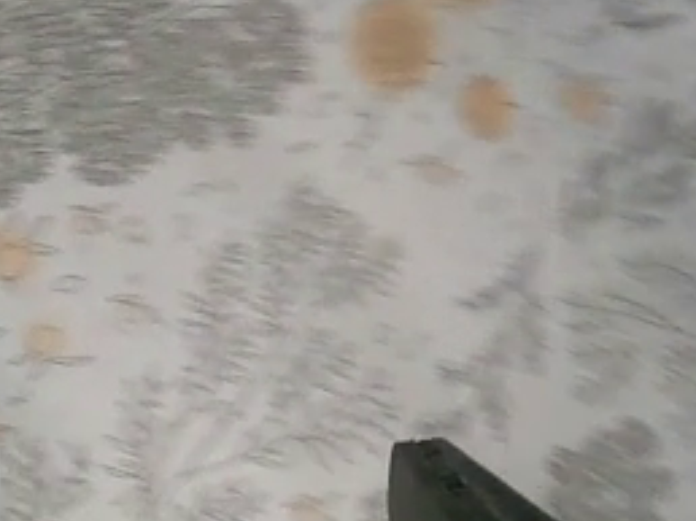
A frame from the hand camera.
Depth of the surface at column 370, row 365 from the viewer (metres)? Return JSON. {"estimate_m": 0.332}
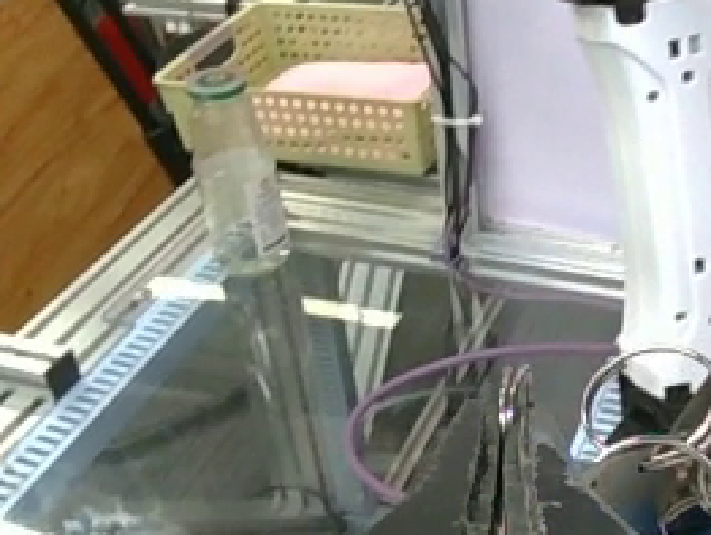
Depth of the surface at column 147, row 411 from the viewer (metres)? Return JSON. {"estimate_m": 0.803}
